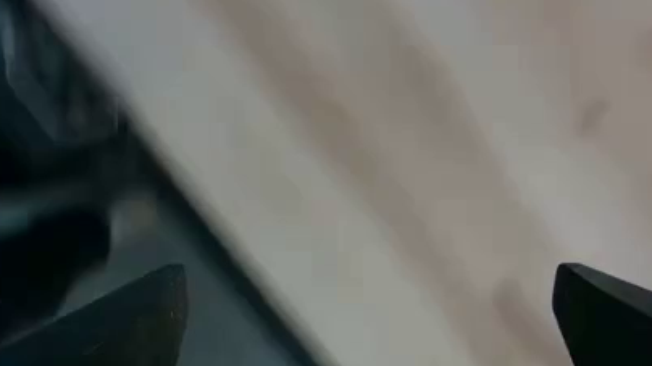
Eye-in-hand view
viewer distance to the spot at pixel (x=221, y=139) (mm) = 271
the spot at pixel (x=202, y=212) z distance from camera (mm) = 283
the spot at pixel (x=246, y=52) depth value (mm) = 257
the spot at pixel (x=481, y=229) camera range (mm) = 254
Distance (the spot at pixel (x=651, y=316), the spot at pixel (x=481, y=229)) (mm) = 178
